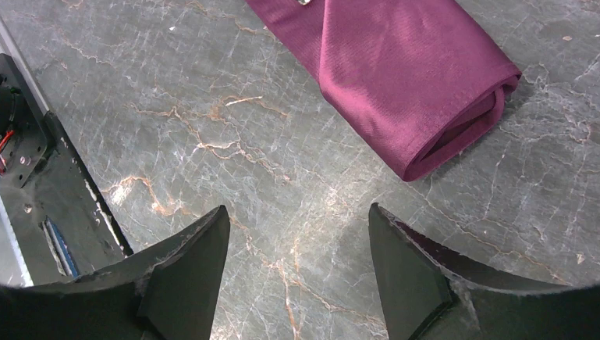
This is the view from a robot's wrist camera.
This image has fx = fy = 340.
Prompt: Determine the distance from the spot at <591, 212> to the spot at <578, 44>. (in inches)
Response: It comes to 3.3 inches.

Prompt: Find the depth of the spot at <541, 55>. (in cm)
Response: It's about 17.4 centimeters away.

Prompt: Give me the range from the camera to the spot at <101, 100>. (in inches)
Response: The spot at <101, 100> sits about 13.4 inches away.

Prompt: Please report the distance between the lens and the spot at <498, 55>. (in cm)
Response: 16.2 centimeters.

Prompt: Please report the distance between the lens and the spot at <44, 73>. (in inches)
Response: It's roughly 15.8 inches from the lens.

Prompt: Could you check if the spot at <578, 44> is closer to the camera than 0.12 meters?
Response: No.

